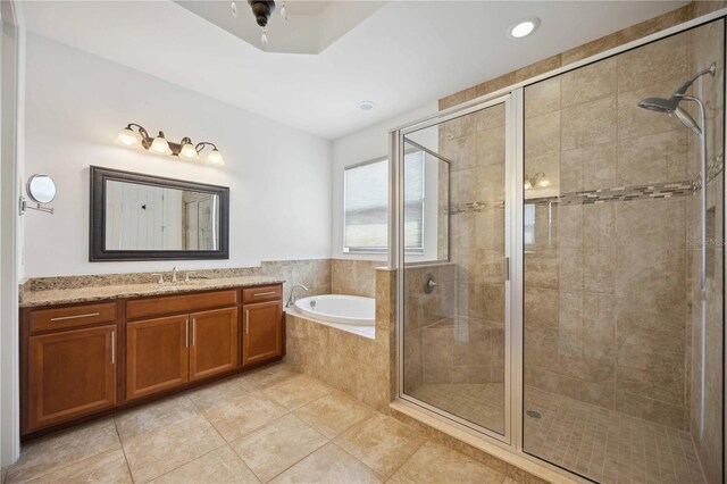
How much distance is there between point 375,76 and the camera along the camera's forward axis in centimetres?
251

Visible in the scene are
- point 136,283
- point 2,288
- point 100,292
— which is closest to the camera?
point 2,288

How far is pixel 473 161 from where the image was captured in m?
2.30

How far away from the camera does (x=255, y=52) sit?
221 centimetres

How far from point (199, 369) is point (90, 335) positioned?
30.4 inches

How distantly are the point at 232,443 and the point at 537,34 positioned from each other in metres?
3.31

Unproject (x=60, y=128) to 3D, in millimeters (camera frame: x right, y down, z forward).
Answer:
(-2252, -841, 2180)

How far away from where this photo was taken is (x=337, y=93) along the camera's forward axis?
2.80 m

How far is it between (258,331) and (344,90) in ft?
7.85

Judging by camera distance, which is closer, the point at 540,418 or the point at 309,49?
the point at 540,418

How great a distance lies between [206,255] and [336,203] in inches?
68.7

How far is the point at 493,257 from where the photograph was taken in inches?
79.7

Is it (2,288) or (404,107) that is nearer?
(2,288)

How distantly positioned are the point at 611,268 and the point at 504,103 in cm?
136

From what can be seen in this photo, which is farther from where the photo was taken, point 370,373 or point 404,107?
point 404,107

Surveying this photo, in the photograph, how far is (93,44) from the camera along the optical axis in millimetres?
2191

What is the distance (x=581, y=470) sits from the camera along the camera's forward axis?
1.45 metres

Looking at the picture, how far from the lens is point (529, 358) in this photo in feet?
5.72

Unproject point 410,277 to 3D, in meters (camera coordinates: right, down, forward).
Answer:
(0.35, 0.27, 2.20)

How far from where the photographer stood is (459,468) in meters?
1.56

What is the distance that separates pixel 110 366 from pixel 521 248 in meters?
2.73

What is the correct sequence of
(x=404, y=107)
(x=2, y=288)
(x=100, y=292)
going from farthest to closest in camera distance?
1. (x=404, y=107)
2. (x=100, y=292)
3. (x=2, y=288)

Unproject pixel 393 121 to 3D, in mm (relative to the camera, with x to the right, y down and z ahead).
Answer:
(343, -1379, 3340)
